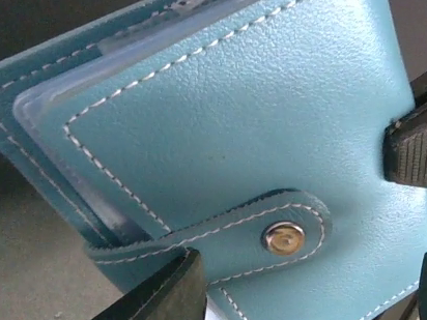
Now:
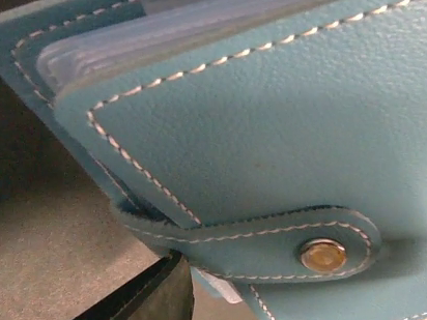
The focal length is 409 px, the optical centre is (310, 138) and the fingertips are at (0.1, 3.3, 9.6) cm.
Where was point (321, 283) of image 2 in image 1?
[289, 269]
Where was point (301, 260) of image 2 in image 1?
[267, 247]
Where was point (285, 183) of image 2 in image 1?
[237, 173]
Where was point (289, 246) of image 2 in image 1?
[254, 236]
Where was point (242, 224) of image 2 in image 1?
[209, 221]
